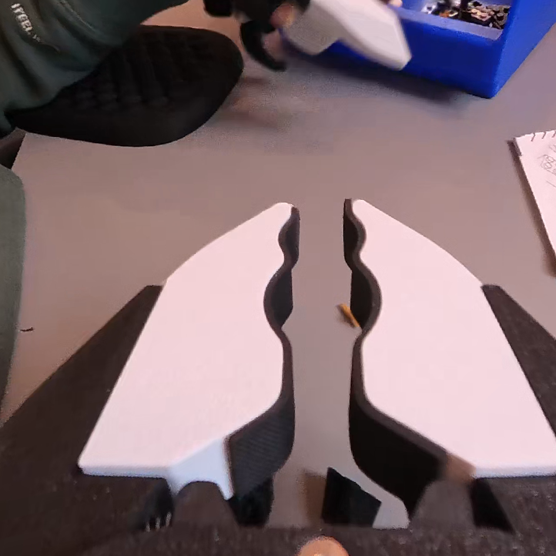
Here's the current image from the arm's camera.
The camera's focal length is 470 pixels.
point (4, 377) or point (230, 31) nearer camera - Point (4, 377)
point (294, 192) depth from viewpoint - 279 millimeters
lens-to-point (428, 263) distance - 99 millimeters
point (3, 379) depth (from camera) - 251 millimeters
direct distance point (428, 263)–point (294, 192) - 188 millimeters
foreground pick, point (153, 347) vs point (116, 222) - Point (153, 347)
